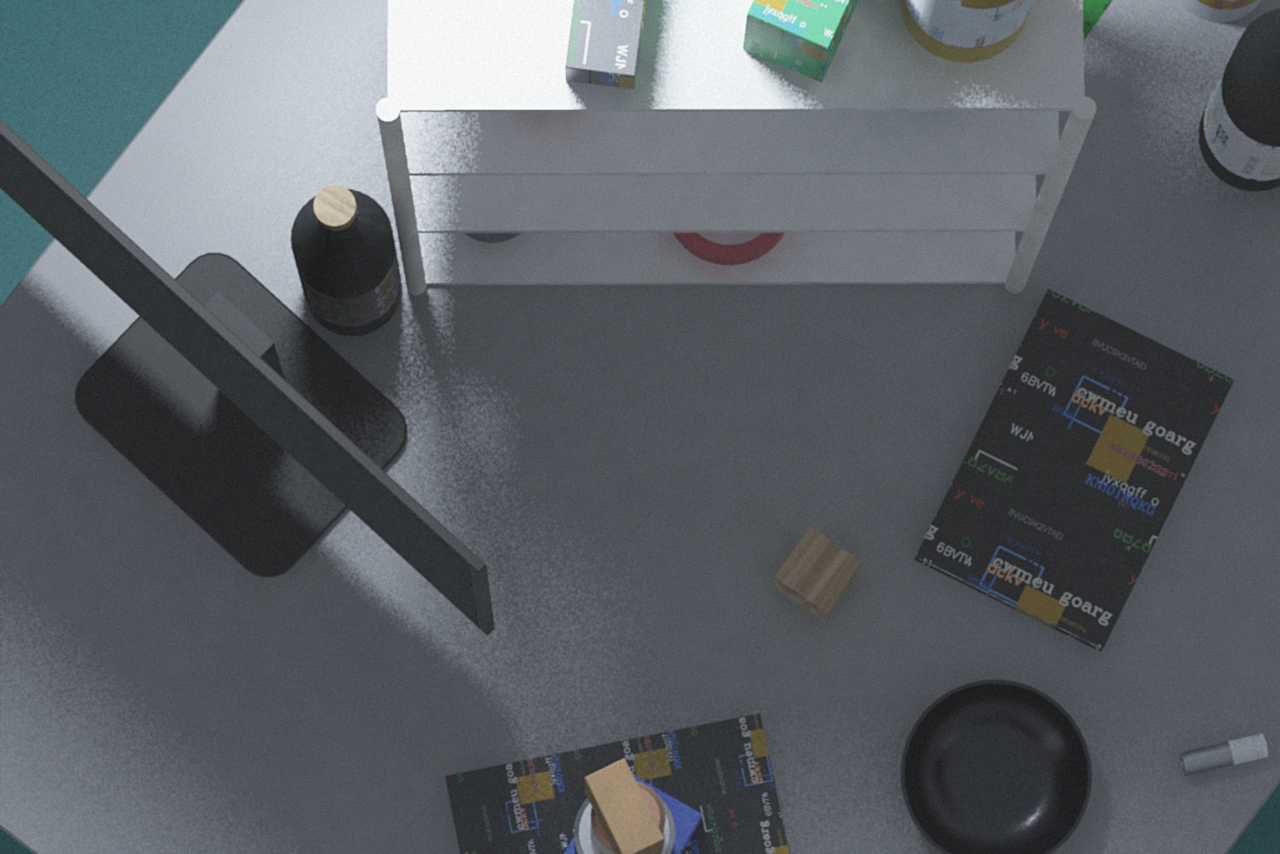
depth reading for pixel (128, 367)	4.11 metres
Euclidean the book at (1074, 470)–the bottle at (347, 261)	0.60 metres
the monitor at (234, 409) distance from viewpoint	4.11 metres
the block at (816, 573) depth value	4.05 metres
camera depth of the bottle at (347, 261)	3.92 metres
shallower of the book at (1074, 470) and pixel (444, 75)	pixel (444, 75)
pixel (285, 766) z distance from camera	4.07 metres
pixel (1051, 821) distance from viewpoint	4.06 metres
